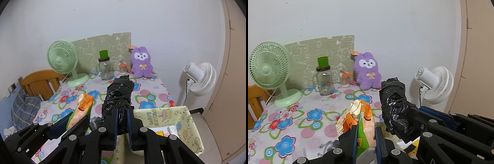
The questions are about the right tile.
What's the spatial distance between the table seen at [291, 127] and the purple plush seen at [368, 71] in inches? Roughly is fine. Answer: 18
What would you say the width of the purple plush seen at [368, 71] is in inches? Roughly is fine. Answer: 5
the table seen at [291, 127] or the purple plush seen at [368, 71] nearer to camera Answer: table
